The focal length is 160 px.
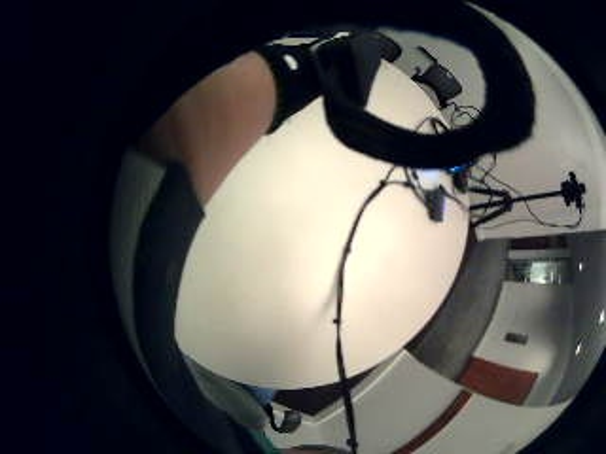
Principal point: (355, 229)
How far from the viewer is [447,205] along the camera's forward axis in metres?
0.446

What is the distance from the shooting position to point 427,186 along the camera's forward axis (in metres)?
0.401

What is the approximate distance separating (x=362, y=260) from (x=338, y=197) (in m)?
0.123

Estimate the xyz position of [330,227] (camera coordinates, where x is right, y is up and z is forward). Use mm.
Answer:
(-42, 2, 265)

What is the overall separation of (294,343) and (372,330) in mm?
156

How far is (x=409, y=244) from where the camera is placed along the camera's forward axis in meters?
0.343

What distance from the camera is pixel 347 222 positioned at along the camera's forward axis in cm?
27.9

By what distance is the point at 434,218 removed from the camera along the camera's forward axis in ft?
1.254

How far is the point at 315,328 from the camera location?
0.232 m

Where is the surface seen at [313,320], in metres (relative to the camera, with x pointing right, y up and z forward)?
(-0.072, -0.159, 0.232)

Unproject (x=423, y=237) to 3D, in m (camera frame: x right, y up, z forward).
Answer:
(0.171, -0.022, 0.368)

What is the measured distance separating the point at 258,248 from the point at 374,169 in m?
0.270

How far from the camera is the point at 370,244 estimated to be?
29.5 cm

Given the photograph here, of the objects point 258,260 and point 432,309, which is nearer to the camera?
point 258,260

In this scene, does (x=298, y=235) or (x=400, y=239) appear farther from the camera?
(x=400, y=239)

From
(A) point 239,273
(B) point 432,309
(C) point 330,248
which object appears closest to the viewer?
(A) point 239,273

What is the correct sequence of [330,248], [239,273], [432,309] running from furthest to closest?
1. [432,309]
2. [330,248]
3. [239,273]

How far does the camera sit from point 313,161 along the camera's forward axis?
0.258 m

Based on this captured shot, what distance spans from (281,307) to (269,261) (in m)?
0.077

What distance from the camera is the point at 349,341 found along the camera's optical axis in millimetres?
253

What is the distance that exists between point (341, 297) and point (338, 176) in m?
0.218

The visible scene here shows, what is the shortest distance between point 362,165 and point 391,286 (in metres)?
0.259

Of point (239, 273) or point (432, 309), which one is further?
point (432, 309)
